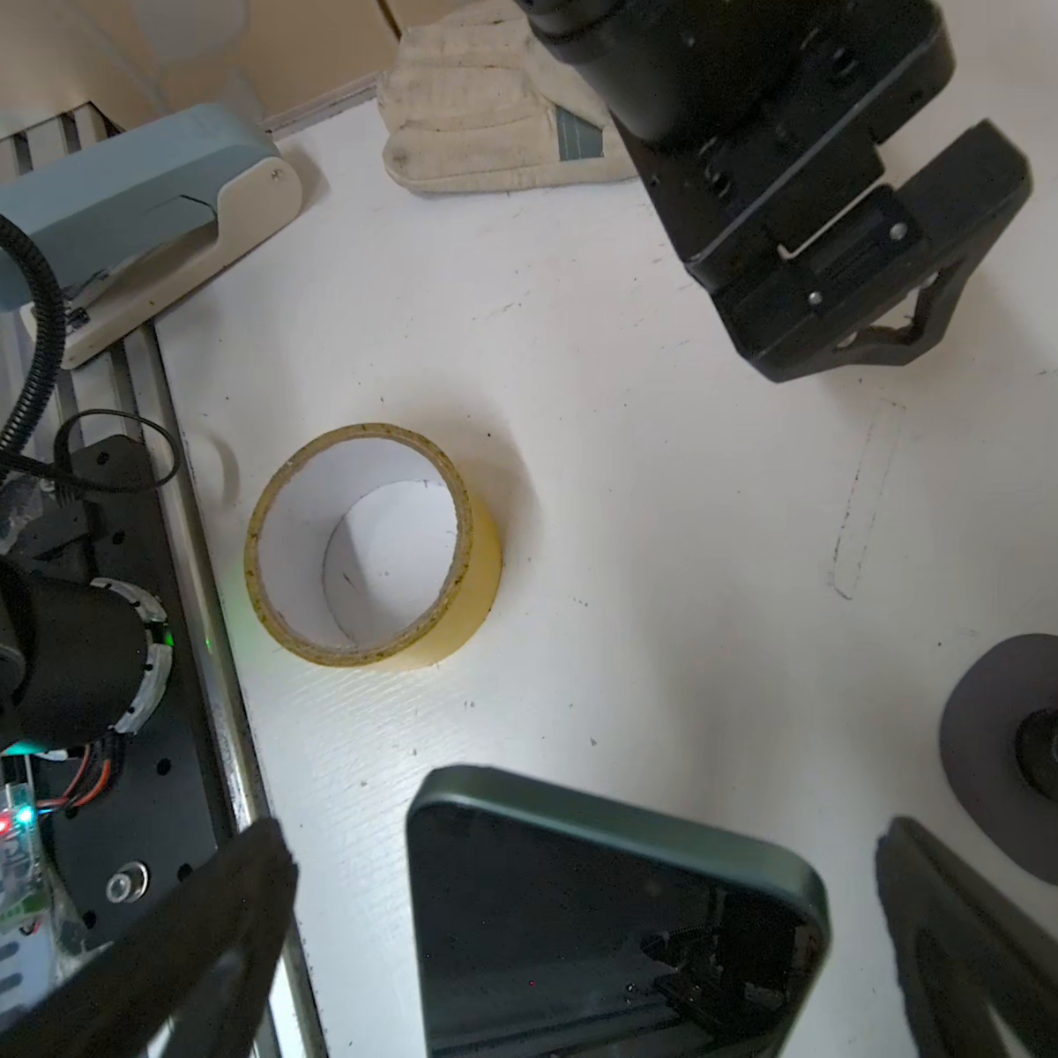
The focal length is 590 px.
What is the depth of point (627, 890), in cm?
9.4
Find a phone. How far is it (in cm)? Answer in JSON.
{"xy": [625, 931], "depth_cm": 9.9}
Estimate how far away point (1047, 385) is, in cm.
26.4
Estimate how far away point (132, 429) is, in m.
0.299
